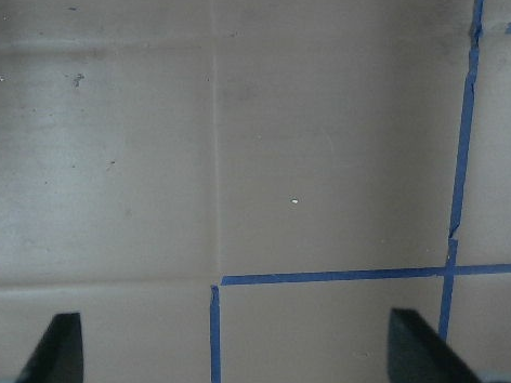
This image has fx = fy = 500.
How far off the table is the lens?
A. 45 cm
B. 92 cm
A
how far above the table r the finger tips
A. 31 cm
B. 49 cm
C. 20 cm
A
